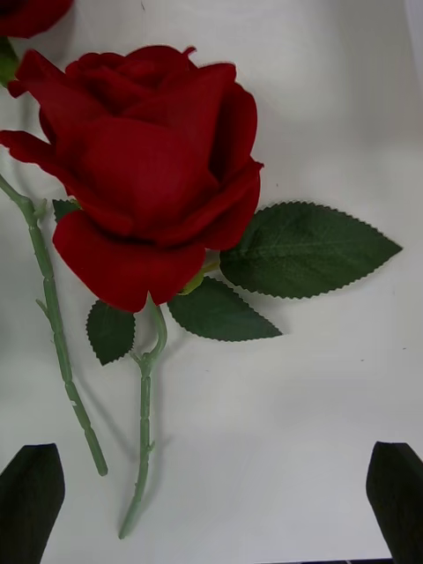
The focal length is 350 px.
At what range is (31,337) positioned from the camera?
0.210m

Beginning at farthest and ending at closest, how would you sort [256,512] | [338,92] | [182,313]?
[256,512], [182,313], [338,92]

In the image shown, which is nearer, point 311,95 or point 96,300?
point 311,95

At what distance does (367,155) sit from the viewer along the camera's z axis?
137mm

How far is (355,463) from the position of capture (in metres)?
0.193

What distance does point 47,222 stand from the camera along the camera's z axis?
7.06 inches

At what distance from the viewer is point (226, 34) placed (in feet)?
0.435

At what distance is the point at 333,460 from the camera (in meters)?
0.195

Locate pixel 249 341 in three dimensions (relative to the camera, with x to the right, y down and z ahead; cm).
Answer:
(2.2, 3.0, 17.9)

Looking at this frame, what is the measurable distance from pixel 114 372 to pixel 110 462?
0.077 meters

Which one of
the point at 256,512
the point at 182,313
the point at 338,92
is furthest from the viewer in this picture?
the point at 256,512

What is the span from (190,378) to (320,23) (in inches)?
6.77

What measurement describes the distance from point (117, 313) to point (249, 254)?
3.06 inches

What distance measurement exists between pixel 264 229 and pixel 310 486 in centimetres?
15.9

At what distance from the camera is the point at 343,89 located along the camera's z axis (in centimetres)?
13.1

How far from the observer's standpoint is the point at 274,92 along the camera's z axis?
0.136 m

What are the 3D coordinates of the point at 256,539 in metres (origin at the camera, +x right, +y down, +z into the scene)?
(0.034, 0.175, 0.233)

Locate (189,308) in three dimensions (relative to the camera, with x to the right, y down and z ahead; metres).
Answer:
(-0.009, 0.013, 0.171)

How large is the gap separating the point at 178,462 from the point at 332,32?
23.8 cm

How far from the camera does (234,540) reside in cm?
23.8

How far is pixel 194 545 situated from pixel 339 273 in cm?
23.0

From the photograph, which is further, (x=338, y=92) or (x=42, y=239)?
(x=42, y=239)

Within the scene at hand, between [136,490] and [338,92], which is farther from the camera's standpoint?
[136,490]
